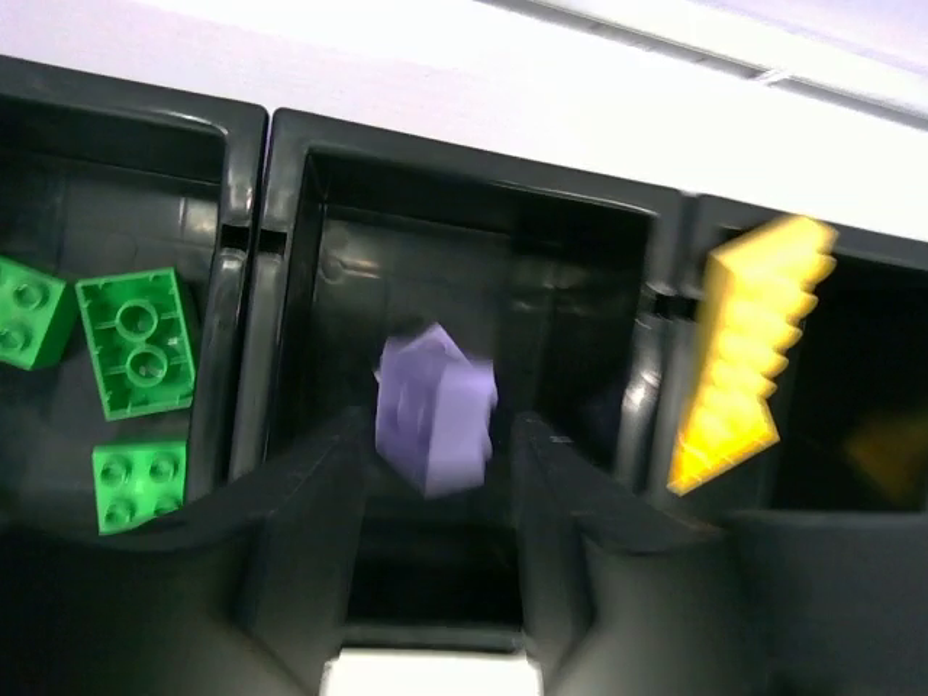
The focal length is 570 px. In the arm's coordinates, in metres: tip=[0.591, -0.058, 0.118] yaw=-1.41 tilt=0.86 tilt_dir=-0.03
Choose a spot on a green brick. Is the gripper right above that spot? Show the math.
Green brick: pixel (137, 315)
Where the gripper would land: (399, 390)
Error right in the picture: about -0.094 m
Error up in the picture: about 0.029 m
Picture right, in the arm's axes = (cos(yaw), sin(yaw)) = (cos(-1.41), sin(-1.41)) = (0.160, -0.987)
Picture up, in the arm's axes = (-sin(yaw), cos(yaw)) = (0.987, 0.160)
Move = error right * picture right + error up * picture up = -0.094 * (0.160, -0.987) + 0.029 * (0.987, 0.160) = (0.014, 0.097) m
Goal = tip + move = (0.591, -0.058) + (0.014, 0.097) = (0.605, 0.039) m
Distance to move = sqrt(0.014^2 + 0.097^2) = 0.098 m
Lined up (within 0.02 m)? 0.098 >= 0.02, so no
